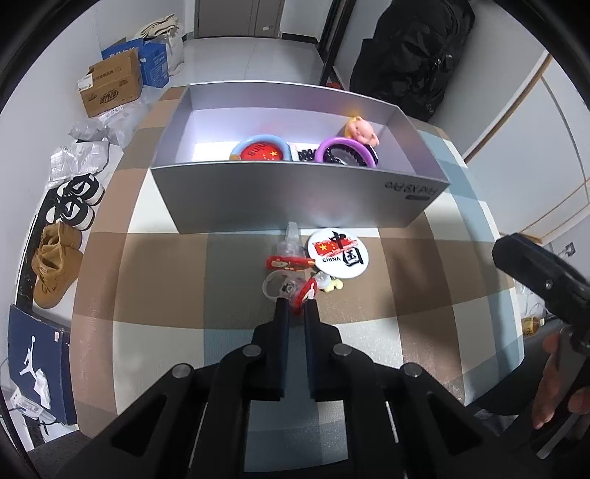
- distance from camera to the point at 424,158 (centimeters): 14
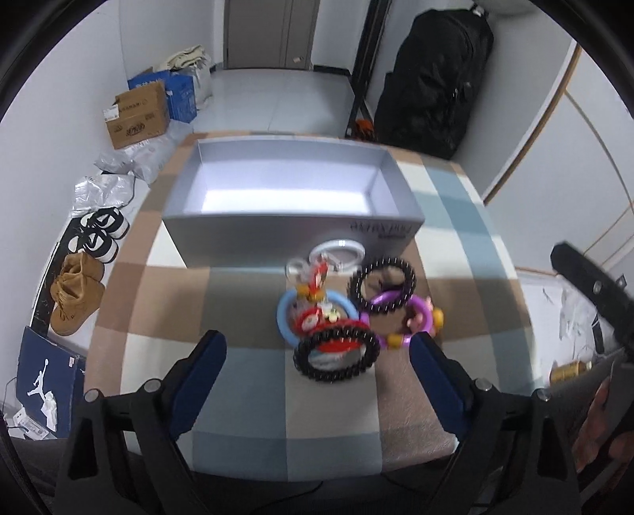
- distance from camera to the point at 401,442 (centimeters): 13
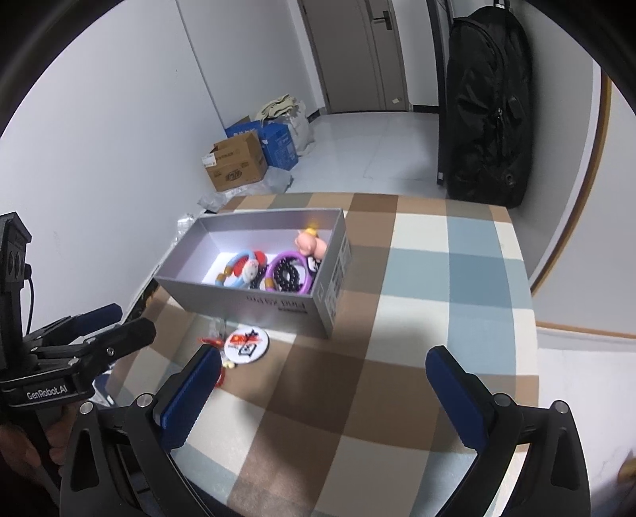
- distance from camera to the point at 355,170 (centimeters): 122
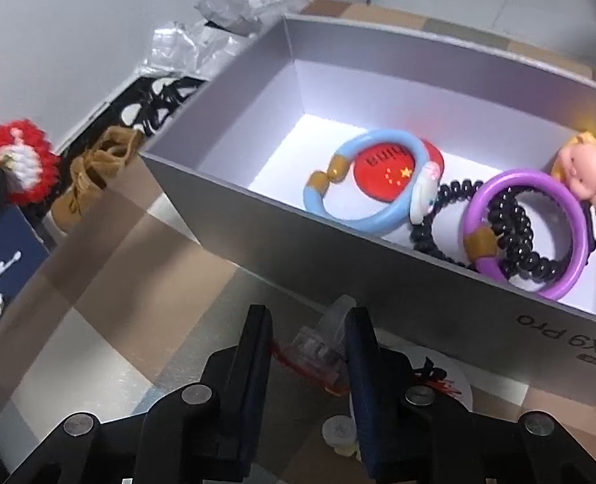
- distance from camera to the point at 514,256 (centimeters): 13
